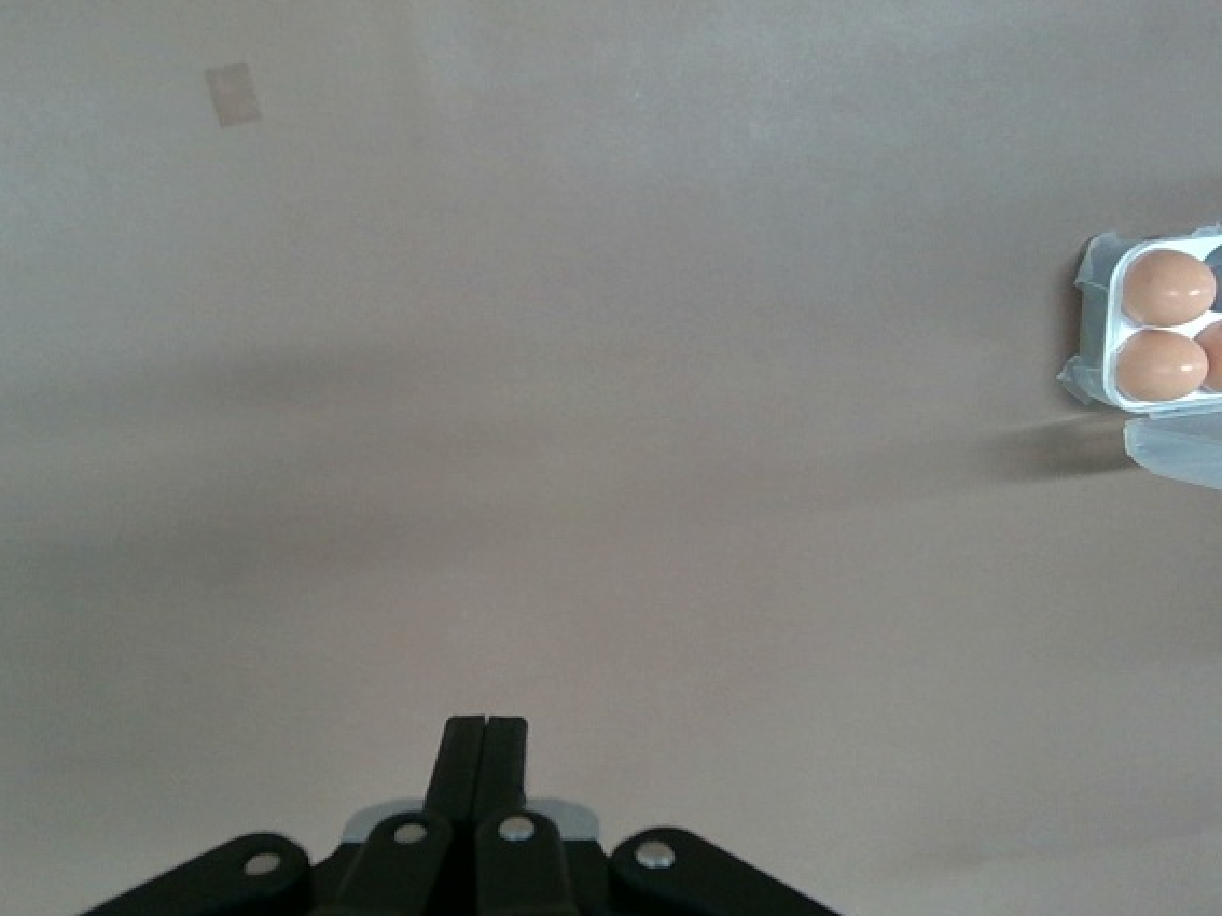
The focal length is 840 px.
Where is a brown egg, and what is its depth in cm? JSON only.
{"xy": [1171, 287], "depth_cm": 44.8}
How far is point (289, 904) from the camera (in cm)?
10.7
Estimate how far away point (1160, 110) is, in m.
0.47
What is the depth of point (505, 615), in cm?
53.5
